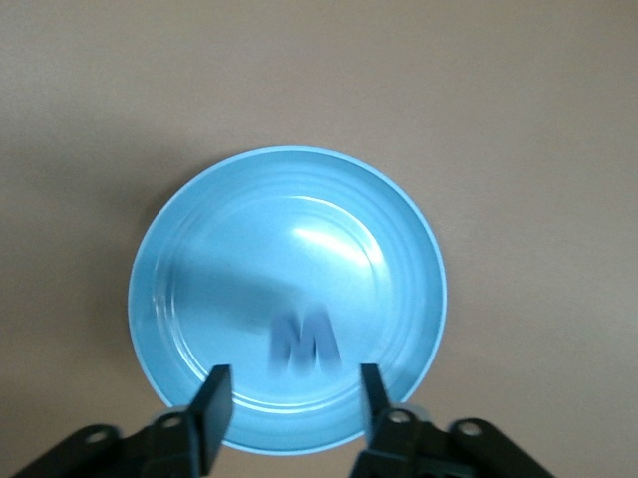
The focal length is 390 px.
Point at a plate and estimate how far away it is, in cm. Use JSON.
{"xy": [220, 260], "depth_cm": 24.7}
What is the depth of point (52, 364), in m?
0.245
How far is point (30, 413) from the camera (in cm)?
24.7
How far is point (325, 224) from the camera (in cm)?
25.4
